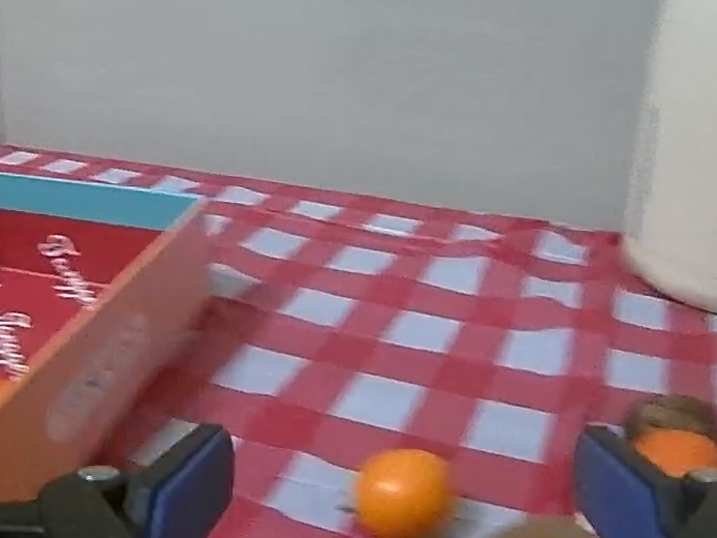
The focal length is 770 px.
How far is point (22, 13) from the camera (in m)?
0.63
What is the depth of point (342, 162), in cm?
58.8
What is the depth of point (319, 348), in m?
0.36
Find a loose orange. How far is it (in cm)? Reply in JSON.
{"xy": [403, 495], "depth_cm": 23.4}
